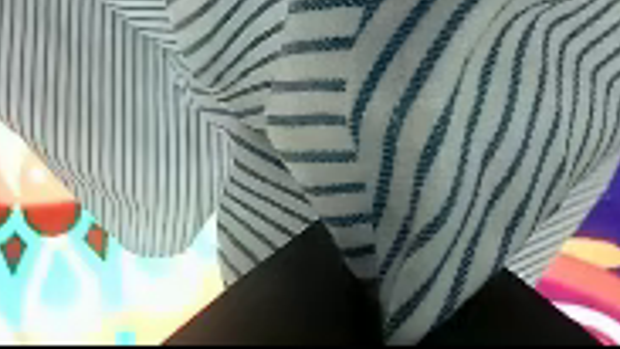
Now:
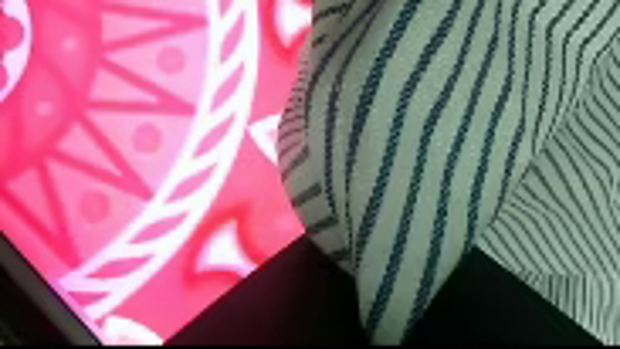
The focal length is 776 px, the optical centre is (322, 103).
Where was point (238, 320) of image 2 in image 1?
on the gripper
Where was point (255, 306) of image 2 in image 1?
on the gripper
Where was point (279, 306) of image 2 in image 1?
on the gripper
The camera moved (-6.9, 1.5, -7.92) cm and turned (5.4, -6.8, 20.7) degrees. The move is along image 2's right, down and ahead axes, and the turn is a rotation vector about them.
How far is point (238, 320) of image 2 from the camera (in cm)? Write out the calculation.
In image 1: it moves with the camera, so can't triangulate
Estimated depth ≈ 10.7 cm
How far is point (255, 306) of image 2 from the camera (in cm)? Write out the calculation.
In image 1: it moves with the camera, so can't triangulate
Estimated depth ≈ 10.9 cm
